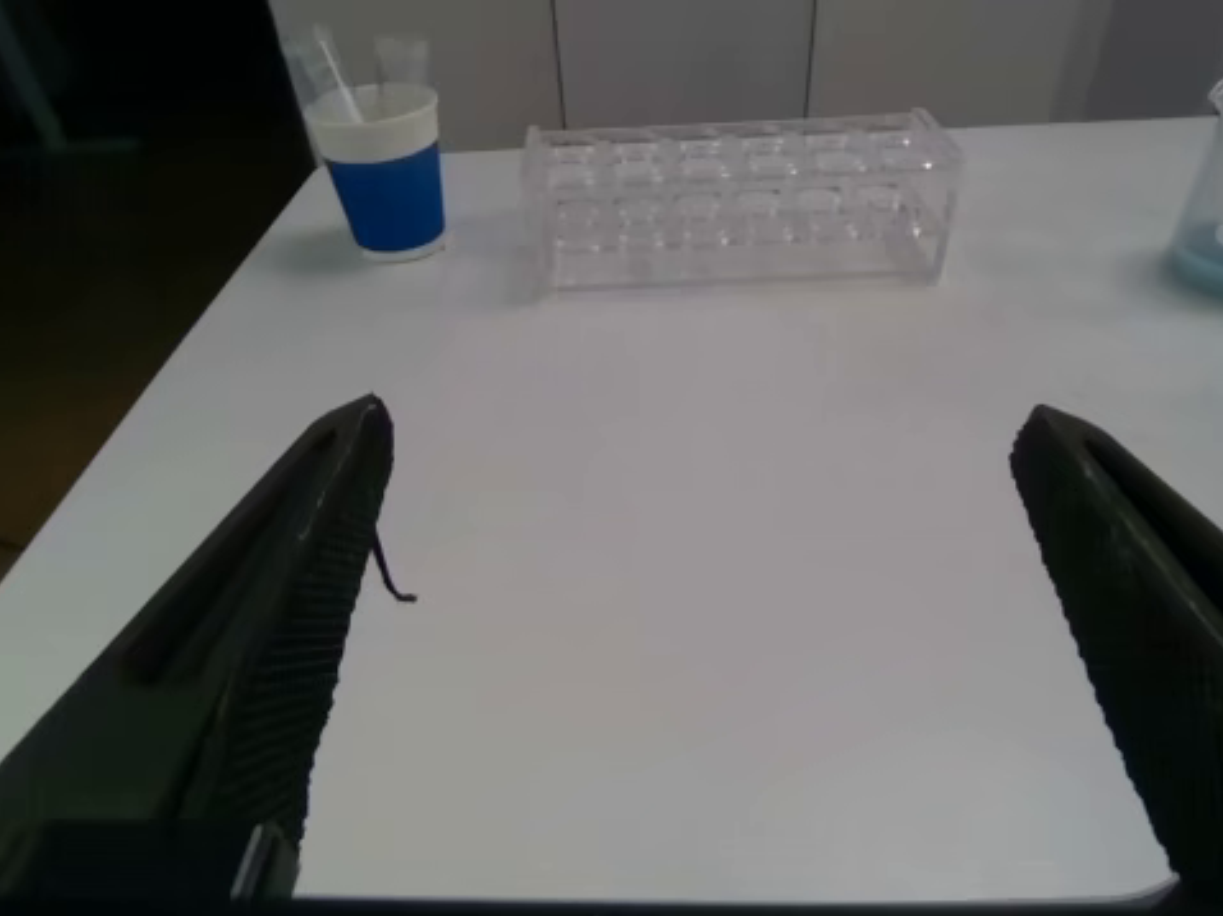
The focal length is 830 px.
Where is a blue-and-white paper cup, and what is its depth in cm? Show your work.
Position in the image: (379, 152)
Edges: (369, 84), (380, 260)
Size in the image = √((380 − 369)² + (260 − 84)²) = 176 px
True size ≈ 10.7 cm
Depth = focal length × true size / size in the image = 830 × 10.7 / 176 = 50.5 cm
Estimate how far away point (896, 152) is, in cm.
46.2
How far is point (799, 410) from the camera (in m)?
0.396
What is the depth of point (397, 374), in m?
0.437
